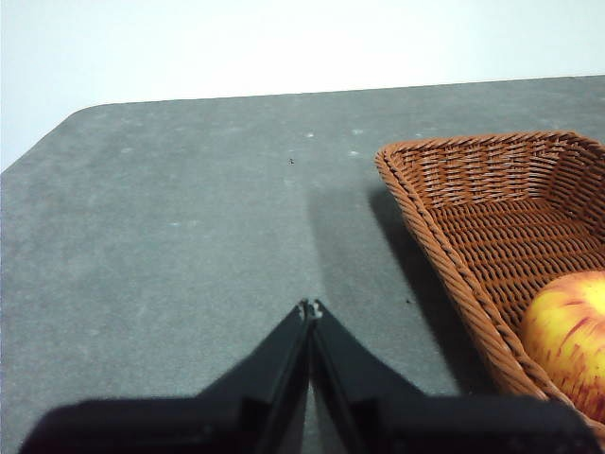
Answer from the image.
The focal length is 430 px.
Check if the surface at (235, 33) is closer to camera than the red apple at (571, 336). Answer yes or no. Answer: no
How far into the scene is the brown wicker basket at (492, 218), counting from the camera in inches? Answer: 14.3
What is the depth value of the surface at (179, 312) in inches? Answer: 11.6
